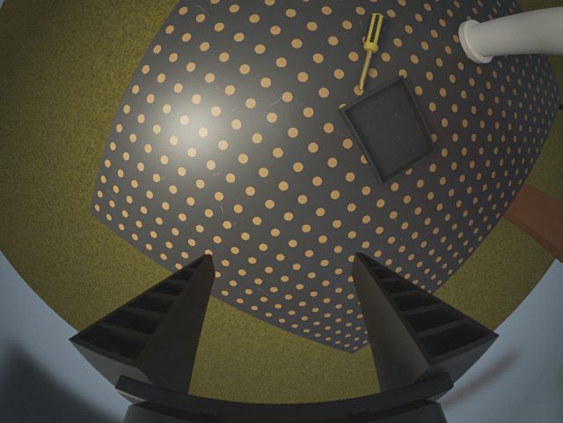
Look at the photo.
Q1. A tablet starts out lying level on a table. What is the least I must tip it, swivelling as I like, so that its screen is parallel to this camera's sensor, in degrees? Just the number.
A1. 25

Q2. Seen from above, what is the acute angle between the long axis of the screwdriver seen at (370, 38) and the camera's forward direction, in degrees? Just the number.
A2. 12

